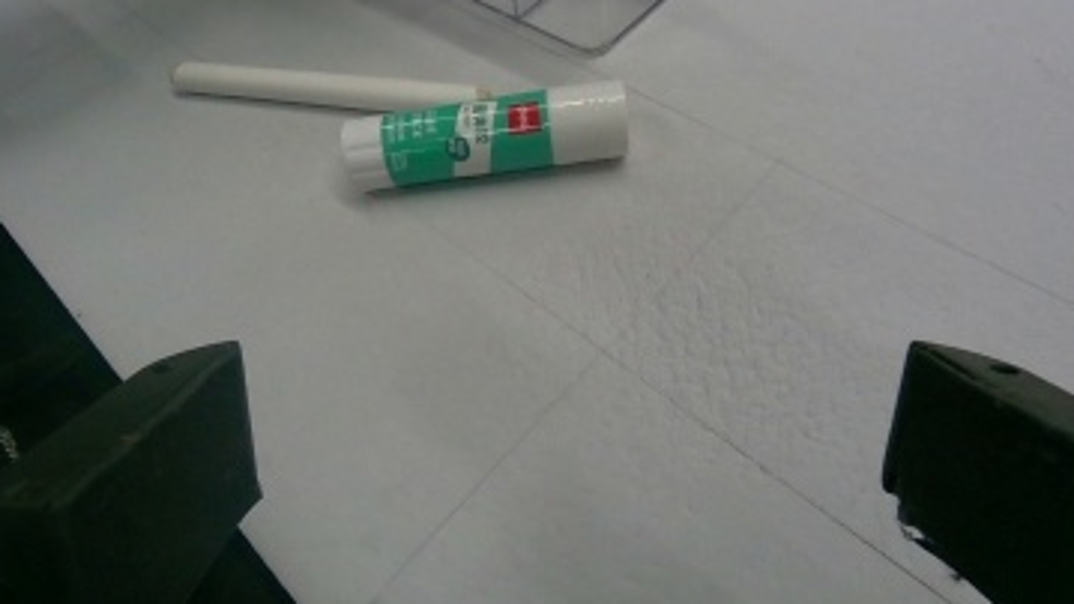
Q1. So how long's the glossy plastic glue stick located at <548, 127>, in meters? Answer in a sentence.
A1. From one end to the other, the glossy plastic glue stick located at <548, 127> is roughly 0.095 m.

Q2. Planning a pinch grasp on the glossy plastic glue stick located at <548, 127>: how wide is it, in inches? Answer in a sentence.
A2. From the image, the width of the glossy plastic glue stick located at <548, 127> is estimated at 0.9 in.

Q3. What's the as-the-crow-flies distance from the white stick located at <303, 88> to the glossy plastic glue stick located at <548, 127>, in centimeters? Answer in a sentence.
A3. The distance separating the white stick located at <303, 88> and the glossy plastic glue stick located at <548, 127> is roughly 11.2 cm.

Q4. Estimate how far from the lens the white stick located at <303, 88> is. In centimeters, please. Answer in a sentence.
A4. The range from the camera to the white stick located at <303, 88> is 26.1 cm.

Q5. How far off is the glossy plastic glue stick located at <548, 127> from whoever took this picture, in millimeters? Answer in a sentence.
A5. The estimated depth of the glossy plastic glue stick located at <548, 127> from the camera is 211 mm.

